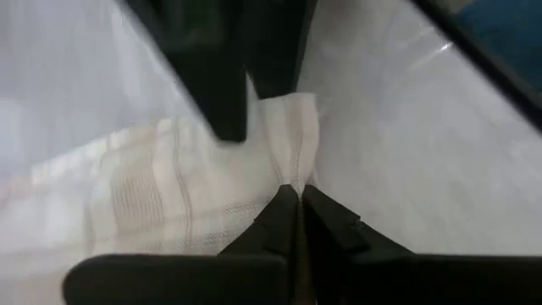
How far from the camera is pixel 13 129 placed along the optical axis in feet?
0.50

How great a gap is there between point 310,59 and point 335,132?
0.04 meters

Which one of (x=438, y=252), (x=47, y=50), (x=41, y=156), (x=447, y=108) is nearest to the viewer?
(x=438, y=252)

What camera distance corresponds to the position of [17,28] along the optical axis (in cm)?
18.8

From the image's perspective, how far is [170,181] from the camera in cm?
13.0

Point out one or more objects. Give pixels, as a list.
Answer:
- cloth (295, 191)

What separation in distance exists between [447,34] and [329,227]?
0.402 ft

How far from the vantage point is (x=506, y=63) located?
0.12 meters

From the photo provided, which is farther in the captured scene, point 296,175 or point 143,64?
point 143,64

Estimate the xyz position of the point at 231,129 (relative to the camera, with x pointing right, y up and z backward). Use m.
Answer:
(-0.013, 0.008, -0.088)

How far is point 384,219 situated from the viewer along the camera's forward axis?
0.349 ft

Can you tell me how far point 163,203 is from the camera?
5.03 inches

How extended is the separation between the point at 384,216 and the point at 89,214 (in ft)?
0.44

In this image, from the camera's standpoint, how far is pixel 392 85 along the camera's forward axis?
0.13 meters

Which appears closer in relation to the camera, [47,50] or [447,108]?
[447,108]

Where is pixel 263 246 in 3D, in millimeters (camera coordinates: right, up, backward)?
(-2, -21, -62)

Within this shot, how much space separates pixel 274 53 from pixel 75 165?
116 mm

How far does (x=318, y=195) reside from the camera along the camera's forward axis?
3.73 inches
